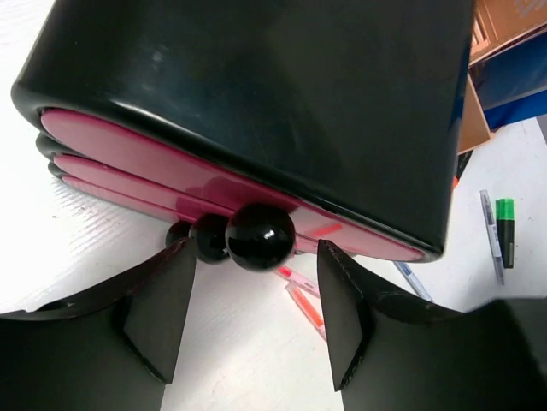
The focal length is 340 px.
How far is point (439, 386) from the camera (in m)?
0.05
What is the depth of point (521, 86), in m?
0.36
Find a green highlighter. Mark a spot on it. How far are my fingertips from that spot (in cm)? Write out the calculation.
Where the fingertips would meet: pixel (254, 246), depth ≈ 14.9 cm
Green highlighter: pixel (506, 231), depth ≈ 49.7 cm
Ahead = object depth - fingertip depth = 49.7 - 14.9 = 34.8 cm
Right of the fingertips ≈ 36.4 cm
Down from the fingertips ≈ 1.7 cm
Total distance = √(ahead² + right² + down²) = √(34.8² + 36.4² + 1.7²) = 50.4 cm
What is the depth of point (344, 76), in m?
0.13
